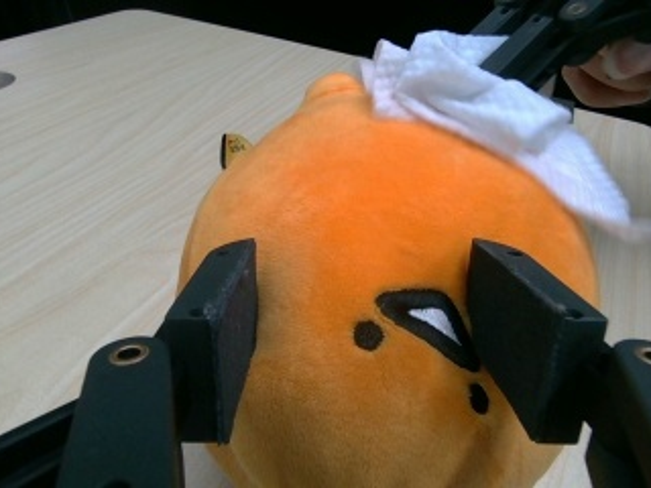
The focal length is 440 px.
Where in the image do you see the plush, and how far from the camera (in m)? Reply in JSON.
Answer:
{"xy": [381, 222], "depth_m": 0.095}

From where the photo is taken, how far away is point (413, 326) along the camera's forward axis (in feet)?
0.290

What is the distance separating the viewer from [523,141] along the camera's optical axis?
0.353ft

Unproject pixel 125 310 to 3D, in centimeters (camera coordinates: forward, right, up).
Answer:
(19.1, -8.7, -2.9)

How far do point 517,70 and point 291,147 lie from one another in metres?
0.083

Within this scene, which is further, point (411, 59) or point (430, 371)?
point (411, 59)

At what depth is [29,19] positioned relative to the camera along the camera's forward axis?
1.488m

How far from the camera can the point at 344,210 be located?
0.095 m

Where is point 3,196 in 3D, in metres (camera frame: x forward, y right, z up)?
(0.246, -0.182, 0.027)

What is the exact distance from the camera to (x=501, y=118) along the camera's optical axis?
113 mm

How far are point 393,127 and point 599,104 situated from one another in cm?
15.5

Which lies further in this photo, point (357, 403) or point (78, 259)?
point (78, 259)

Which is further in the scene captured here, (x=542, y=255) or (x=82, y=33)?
(x=82, y=33)

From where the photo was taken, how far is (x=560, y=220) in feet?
0.339

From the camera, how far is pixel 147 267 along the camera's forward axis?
21.2 cm

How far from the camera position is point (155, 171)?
27.4cm

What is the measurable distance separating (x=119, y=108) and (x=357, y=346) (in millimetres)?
324
